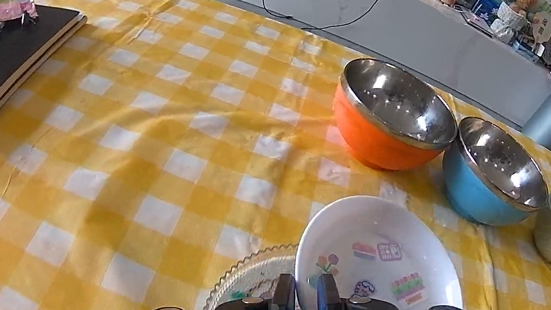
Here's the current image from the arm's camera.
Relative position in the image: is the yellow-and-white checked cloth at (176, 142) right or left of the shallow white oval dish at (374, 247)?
left
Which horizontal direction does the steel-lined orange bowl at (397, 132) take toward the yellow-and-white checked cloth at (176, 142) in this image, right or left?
left
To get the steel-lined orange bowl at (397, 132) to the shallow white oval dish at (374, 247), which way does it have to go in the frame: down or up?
down
